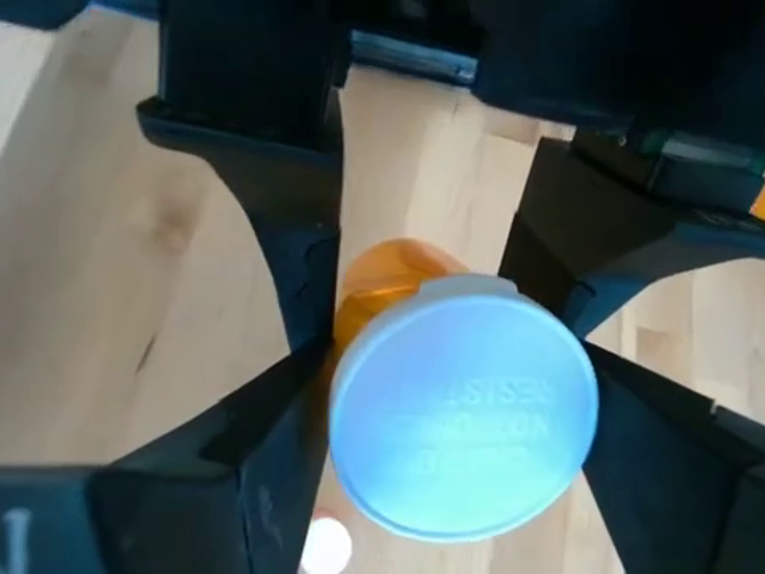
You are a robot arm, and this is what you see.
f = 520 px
What gripper opening do I need for the white cap at (466,391), in centimetres?
Answer: roughly 4.6 cm
What distance separates the white cap at (466,391) from the camera, in centimetres?
Answer: roughly 8.7 cm
